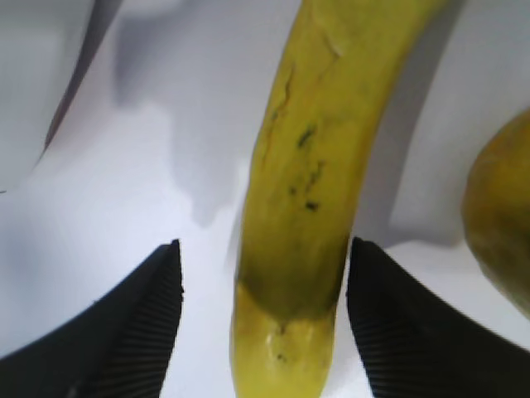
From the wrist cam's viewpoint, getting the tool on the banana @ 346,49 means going up.
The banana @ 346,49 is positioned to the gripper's right.
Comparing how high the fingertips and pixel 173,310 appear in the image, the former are higher.
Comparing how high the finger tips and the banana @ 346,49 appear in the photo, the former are lower.
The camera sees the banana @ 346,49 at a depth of 9.9 centimetres.
